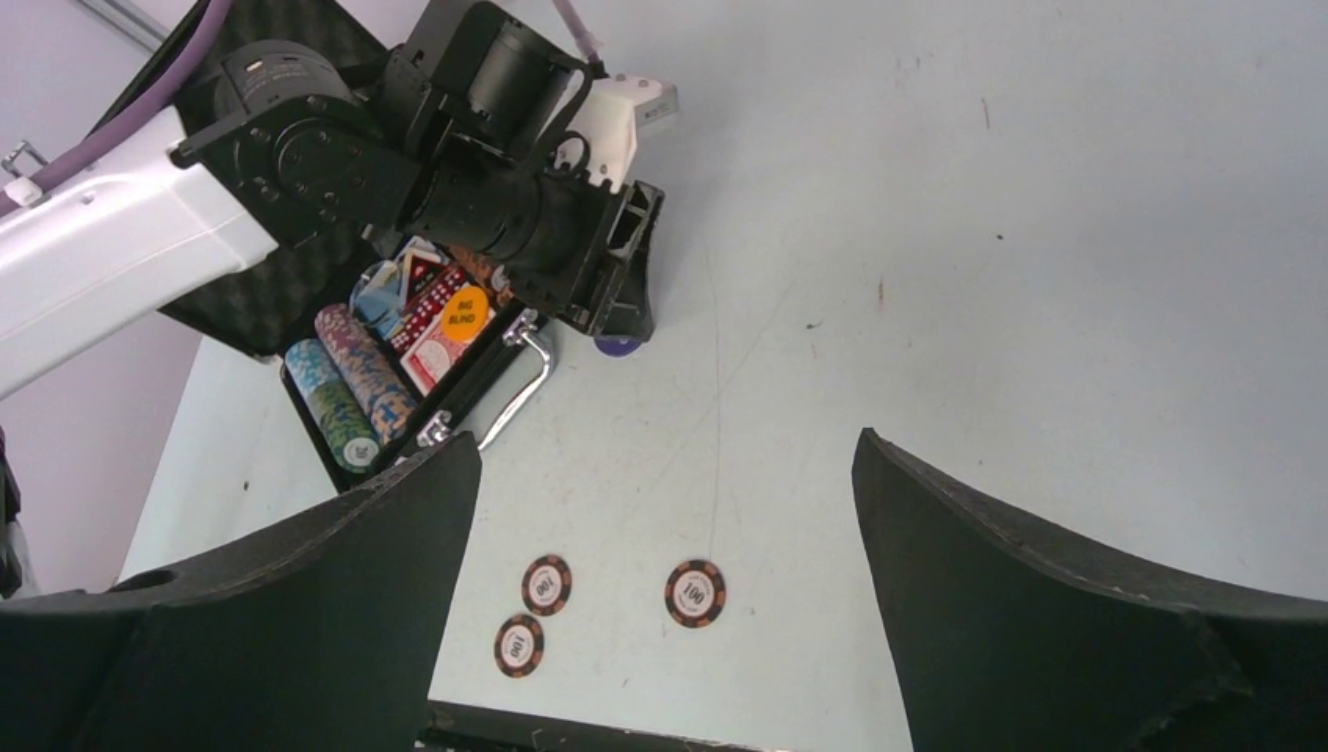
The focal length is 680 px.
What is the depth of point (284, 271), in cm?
61.7
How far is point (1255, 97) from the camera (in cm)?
37.0
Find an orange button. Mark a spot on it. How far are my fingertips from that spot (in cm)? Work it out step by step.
Where the fingertips would meet: pixel (662, 453), depth ~ 14.9 cm
Orange button: pixel (461, 318), depth ~ 55.7 cm
Forward = object depth - fingertip depth = 55.7 - 14.9 = 40.8 cm
Right of the fingertips ~ -17.0 cm
Down from the fingertips ~ -6.4 cm
Straight-line distance = sqrt(forward**2 + right**2 + down**2) = sqrt(40.8**2 + (-17.0)**2 + (-6.4)**2) = 44.7 cm
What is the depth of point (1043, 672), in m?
0.075
